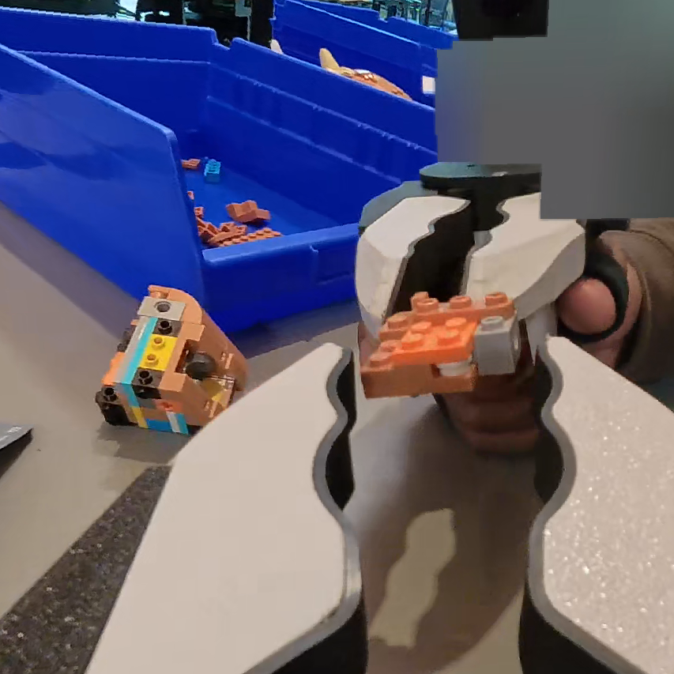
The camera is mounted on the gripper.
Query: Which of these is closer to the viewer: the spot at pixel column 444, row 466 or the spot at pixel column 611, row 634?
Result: The spot at pixel column 611, row 634.
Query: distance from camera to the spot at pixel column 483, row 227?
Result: Around 0.241 m.
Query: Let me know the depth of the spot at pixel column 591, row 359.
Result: Around 0.111 m.
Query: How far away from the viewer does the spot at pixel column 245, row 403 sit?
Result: Around 0.110 m.
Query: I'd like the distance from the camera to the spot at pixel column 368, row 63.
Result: Around 0.857 m.
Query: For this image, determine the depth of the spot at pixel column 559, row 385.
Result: Around 0.105 m.
